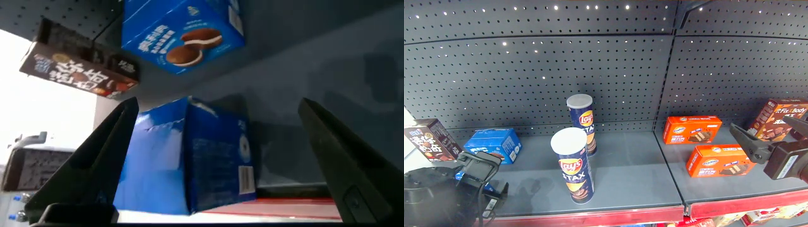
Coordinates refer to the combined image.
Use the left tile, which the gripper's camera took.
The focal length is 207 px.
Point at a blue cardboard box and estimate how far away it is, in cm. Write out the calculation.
Pixel: (189, 157)
Edge pixels: (174, 102), (186, 215)
Size in pixels = √((186 - 174)² + (215 - 102)²) = 114 px
Actual size ≈ 7.6 cm
Distance = focal length × actual size / size in pixels = 207 × 7.6 / 114 = 13.8 cm
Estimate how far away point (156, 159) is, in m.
0.145
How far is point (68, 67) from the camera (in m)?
0.298
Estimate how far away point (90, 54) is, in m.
0.301
